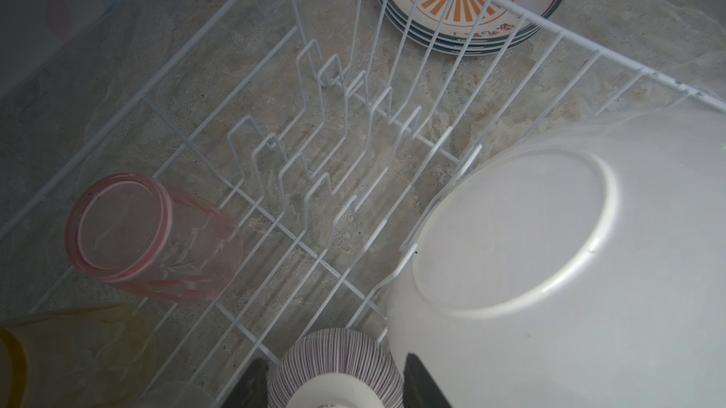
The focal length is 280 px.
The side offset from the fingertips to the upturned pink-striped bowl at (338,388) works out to 7 mm to the right.
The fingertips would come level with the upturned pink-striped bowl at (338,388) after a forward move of 48 mm.
